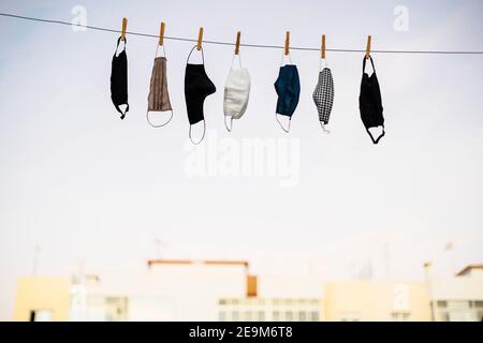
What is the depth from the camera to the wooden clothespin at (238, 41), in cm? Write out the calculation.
Opposite edges: (238, 31), (236, 55)
Actual size parallel to the image plane ≈ 16.4 cm
Size in the image = sqrt((238 - 236)^2 + (55 - 31)^2) = 24 px
Focal length ≈ 500 px
Distance from the camera = focal length * actual size / size in the image = 500 * 16.4 / 24 = 341.7 cm
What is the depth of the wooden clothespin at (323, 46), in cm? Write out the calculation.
Opposite edges: (323, 34), (323, 58)
Actual size parallel to the image plane ≈ 16.9 cm
Size in the image = 58 - 34 = 24 px
Distance from the camera = focal length * actual size / size in the image = 500 * 16.9 / 24 = 352.1 cm
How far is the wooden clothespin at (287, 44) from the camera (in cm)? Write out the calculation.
Opposite edges: (287, 31), (286, 55)
Actual size parallel to the image plane ≈ 16.7 cm
Size in the image = sqrt((287 - 286)^2 + (55 - 31)^2) = 24 px
Distance from the camera = focal length * actual size / size in the image = 500 * 16.7 / 24 = 347.9 cm
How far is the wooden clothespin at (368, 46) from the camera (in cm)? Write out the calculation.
Opposite edges: (370, 35), (367, 58)
Actual size parallel to the image plane ≈ 16.2 cm
Size in the image = sqrt((370 - 367)^2 + (58 - 35)^2) = 23 px
Distance from the camera = focal length * actual size / size in the image = 500 * 16.2 / 23 = 352.2 cm
